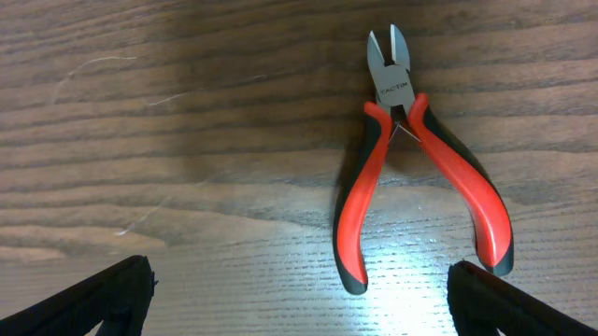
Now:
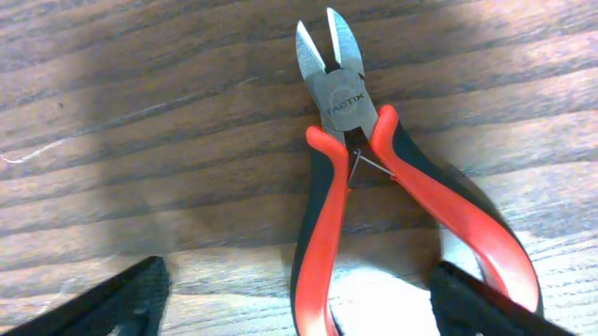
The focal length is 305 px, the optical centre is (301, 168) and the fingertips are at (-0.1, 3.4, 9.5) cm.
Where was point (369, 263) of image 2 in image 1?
[393, 208]
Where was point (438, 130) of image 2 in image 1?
[454, 116]
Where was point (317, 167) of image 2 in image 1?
[367, 131]
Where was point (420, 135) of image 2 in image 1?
[441, 118]
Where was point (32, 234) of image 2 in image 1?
[148, 159]
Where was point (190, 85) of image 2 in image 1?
[286, 64]
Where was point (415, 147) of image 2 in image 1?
[438, 124]
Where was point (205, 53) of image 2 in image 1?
[300, 45]
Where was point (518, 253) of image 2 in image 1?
[501, 213]
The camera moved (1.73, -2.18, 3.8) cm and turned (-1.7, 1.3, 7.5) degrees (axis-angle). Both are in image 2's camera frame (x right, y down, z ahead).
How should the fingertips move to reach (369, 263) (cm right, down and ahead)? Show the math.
In image 1: (393, 208)
Lens distortion: small
Without the rotation = (393, 208) rotated by (1.7, -1.3, -7.5) degrees = (389, 187)
Disparity in y = 187 − 263 = -76 px
Pixels from centre = 187 − 168 = 19 px
Depth = (focal length × move down − pixels from centre × move ahead) / disparity = (305 × (-2.18) − 19 × 3.8) / (-76) = (-664.9 − 72.2) / (-76) = -737.1 / (-76) = 9.7 cm
Right of the camera = (x − centre x) × depth / focal length = (369 − 301) × 9.7 / 305 = 2.2 cm
Down from the camera = (y − centre y) × depth / focal length = (263 − 168) × 9.7 / 305 = 3.0 cm
Offset = (right, down, depth) − fingertips = (2.2, 3.0, 9.7) − (-0.1, 3.4, 9.5) = (2.3, -0.4, 0.2) cm
Would the fingertips close on that exact spot? maybe
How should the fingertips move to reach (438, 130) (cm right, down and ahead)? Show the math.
In image 1: (454, 116)
Lens distortion: small
Without the rotation = (454, 116) rotated by (1.7, -1.3, -7.5) degrees = (438, 88)
Disparity in y = 88 − 130 = -42 px
Pixels from centre = 88 − 168 = -80 px
Depth = (focal length × move down − pixels from centre × move ahead) / disparity = (305 × (-2.18) − (-80) × 3.8) / (-42) = (-664.9 − (-304)) / (-42) = -360.9 / (-42) = 8.6 cm
Right of the camera = (x − centre x) × depth / focal length = (438 − 301) × 8.6 / 305 = 3.9 cm
Down from the camera = (y − centre y) × depth / focal length = (130 − 168) × 8.6 / 305 = -1.1 cm
Offset = (right, down, depth) − fingertips = (3.9, -1.1, 8.6) − (-0.1, 3.4, 9.5) = (4.0, -4.5, -0.9) cm
Would the fingertips close on that exact spot? no
